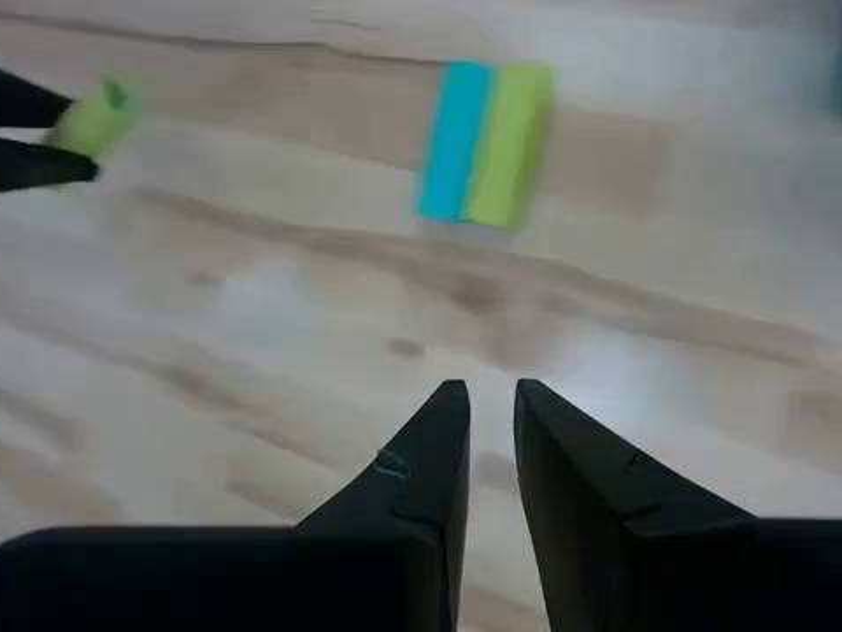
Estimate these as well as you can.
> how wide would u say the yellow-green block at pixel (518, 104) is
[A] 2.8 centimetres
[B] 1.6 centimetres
[A]
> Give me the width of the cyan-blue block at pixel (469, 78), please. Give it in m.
0.023 metres
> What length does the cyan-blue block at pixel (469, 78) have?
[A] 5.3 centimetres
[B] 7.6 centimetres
[B]
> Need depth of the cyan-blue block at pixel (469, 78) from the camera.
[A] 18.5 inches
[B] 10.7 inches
[B]
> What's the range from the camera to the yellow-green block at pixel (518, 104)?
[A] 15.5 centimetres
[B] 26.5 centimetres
[B]
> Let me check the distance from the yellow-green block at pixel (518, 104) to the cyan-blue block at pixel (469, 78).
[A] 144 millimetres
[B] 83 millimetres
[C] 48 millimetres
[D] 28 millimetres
[D]
